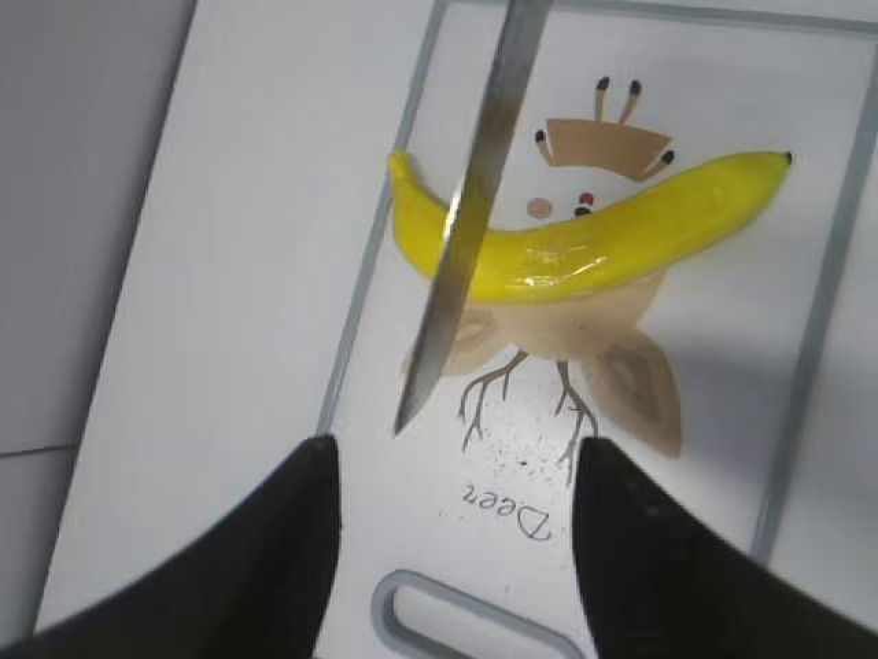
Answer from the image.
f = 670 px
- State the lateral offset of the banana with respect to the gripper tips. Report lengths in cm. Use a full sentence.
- The lateral offset of the banana from the gripper fingertips is 5.6 cm to the right.
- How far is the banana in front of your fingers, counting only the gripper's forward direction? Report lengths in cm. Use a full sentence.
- Ignoring sideways offset, the banana is ahead of the fingertips along the gripper's axis by 18.4 cm.
